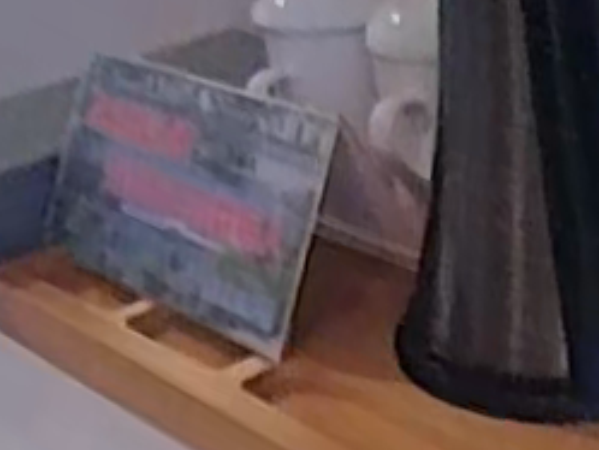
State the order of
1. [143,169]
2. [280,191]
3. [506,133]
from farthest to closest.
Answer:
1. [143,169]
2. [280,191]
3. [506,133]

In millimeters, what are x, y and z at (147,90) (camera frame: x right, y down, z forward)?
(-72, -64, 728)

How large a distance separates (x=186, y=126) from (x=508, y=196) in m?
0.186

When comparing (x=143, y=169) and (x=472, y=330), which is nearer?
(x=472, y=330)

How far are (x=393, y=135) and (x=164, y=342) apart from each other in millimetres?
135

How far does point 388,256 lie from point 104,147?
182 mm

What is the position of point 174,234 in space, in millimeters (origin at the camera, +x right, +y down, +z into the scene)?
(-56, 4, 682)

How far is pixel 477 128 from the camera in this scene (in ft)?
1.867

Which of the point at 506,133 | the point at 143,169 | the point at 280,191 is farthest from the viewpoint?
the point at 143,169

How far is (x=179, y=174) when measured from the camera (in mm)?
686

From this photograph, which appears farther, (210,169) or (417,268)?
(210,169)

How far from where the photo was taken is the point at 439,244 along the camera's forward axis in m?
0.593

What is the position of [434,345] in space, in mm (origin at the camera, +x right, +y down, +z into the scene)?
(53, 48, 594)

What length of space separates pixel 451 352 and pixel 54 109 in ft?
0.889

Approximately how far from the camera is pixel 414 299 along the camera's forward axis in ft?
1.983

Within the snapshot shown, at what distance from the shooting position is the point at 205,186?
67.1 cm

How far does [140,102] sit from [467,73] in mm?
216

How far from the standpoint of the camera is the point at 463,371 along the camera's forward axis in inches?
22.98

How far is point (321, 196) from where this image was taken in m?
0.618

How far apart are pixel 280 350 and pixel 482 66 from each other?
0.493 feet

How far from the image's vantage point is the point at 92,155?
2.438ft

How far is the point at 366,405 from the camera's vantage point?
589 mm

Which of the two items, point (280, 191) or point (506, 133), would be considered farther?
point (280, 191)
